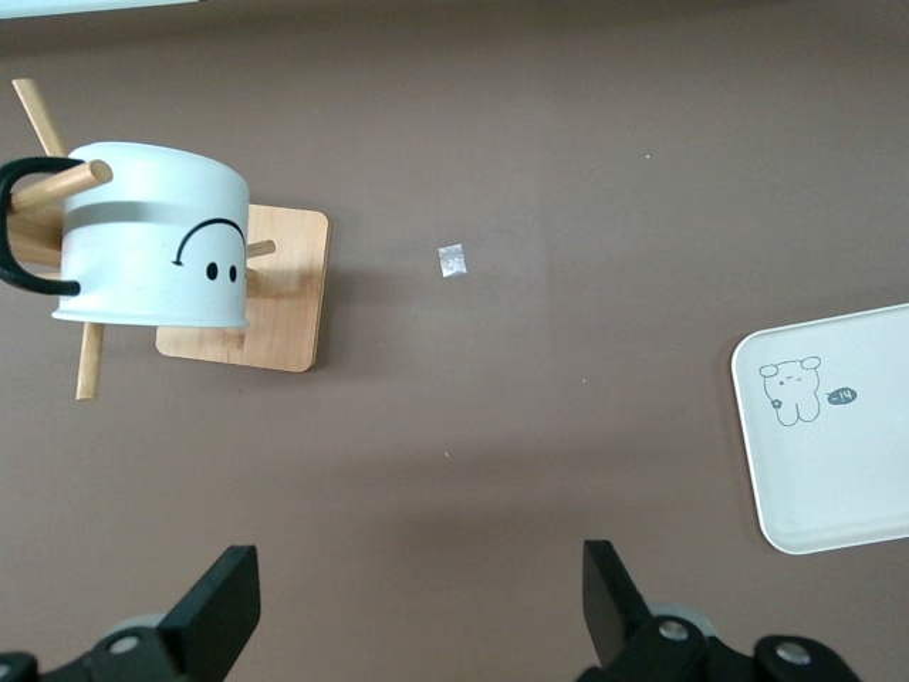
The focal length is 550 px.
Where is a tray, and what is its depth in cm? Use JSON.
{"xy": [821, 384], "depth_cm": 52.7}
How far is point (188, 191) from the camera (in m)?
0.286
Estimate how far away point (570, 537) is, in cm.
53.9
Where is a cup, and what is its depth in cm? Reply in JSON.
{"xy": [152, 249], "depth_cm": 28.0}
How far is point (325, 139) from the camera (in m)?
0.549
